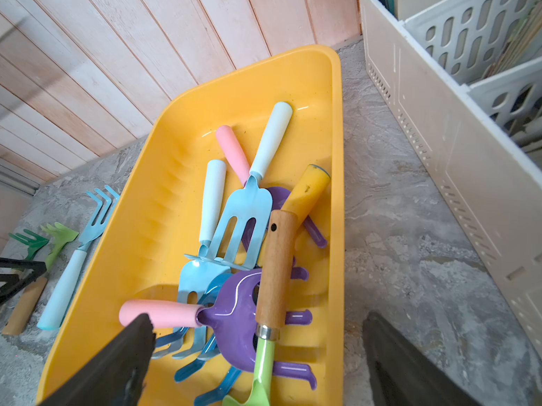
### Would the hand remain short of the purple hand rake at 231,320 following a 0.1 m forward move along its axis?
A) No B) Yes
A

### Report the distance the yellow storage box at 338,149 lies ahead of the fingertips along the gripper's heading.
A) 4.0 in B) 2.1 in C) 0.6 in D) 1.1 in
A

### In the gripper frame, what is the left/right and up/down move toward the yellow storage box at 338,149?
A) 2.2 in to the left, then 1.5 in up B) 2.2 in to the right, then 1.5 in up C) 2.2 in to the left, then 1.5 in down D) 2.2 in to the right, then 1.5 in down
B

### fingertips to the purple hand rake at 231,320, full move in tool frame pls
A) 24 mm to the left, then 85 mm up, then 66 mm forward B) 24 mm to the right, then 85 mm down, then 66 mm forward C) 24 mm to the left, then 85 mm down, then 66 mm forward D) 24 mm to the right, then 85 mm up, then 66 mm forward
C

